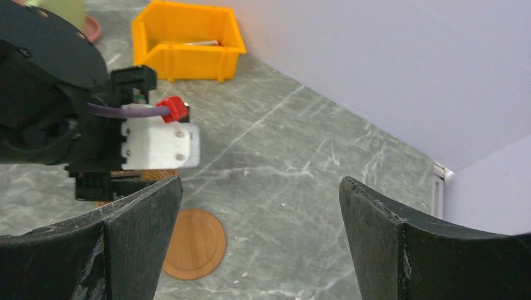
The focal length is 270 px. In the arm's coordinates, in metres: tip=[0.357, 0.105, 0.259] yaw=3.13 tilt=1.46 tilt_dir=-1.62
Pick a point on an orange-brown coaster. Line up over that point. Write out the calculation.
Orange-brown coaster: at (198, 243)
Where the gripper would land: (211, 265)
Offset right in the picture ~ -0.020 m
Offset up in the picture ~ 0.026 m
Picture right, in the arm's axes = (cos(yaw), sin(yaw)) = (cos(3.13), sin(3.13)) = (-1.000, 0.012)
Picture up, in the arm's axes = (-sin(yaw), cos(yaw)) = (-0.012, -1.000)
Move = offset right * picture right + offset up * picture up = -0.020 * (-1.000, 0.012) + 0.026 * (-0.012, -1.000) = (0.020, -0.026) m
Target = tip + move = (0.357, 0.105) + (0.020, -0.026) = (0.377, 0.079) m
Length of the move = sqrt(0.020**2 + (-0.026)**2) = 0.033 m
Lined up to begin with (within 0.02 m)? 0.033 >= 0.02, so no
